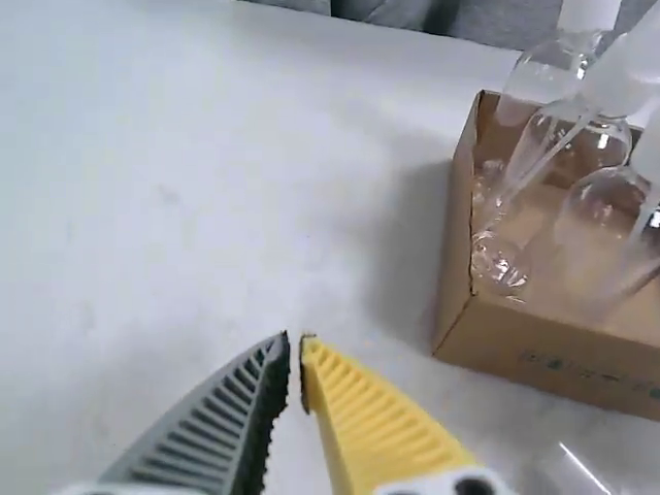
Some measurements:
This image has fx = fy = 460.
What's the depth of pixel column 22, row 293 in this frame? I'd estimate 25.4 centimeters.
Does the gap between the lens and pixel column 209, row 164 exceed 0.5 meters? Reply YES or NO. NO
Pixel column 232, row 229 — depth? Pixel column 232, row 229 sits about 30.6 centimeters away.
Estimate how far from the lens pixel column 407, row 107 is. Close to 40.9 centimeters.
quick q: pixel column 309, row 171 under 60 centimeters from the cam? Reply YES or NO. YES
